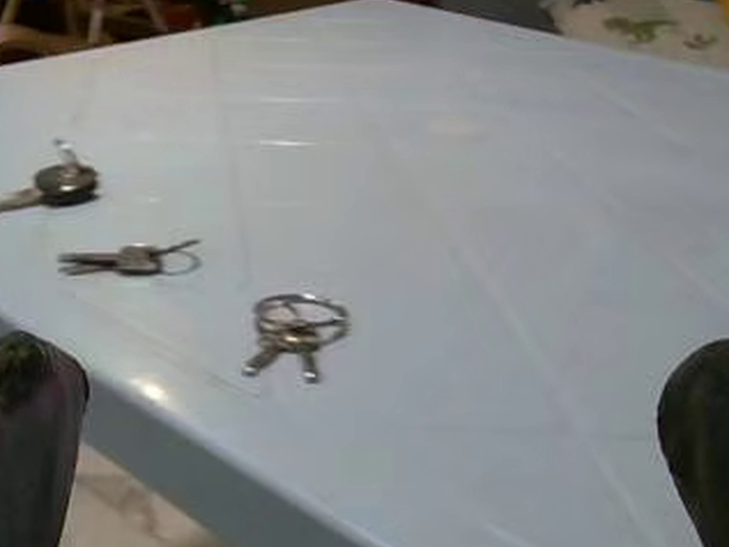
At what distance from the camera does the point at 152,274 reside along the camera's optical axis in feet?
1.488

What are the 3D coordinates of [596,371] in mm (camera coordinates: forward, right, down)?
(390, 95, 40)

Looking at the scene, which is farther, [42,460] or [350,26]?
[350,26]

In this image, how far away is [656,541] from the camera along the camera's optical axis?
0.295 m

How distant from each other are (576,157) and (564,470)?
378 millimetres

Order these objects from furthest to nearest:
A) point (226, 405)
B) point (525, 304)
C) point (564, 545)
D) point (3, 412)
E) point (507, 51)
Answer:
point (507, 51) → point (525, 304) → point (226, 405) → point (564, 545) → point (3, 412)

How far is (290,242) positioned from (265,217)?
0.118 ft

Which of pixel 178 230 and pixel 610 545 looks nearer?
pixel 610 545

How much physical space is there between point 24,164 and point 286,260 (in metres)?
0.224

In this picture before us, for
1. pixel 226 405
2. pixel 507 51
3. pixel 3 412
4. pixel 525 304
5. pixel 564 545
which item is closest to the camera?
pixel 3 412

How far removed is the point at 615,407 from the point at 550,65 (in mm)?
633

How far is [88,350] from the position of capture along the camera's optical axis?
38.7 cm

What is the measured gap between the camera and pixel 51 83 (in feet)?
2.561

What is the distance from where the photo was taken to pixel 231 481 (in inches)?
12.80

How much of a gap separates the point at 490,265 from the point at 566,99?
0.414 metres

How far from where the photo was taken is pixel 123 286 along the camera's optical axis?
440mm

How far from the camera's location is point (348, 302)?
0.435 m

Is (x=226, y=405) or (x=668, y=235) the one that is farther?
(x=668, y=235)

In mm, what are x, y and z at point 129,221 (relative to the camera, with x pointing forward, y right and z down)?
(512, -130, -28)

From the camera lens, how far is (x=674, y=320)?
436 mm

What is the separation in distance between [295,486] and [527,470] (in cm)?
8.1

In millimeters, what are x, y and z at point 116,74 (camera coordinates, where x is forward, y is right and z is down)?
(812, -217, -173)

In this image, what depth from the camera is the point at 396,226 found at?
1.713 ft
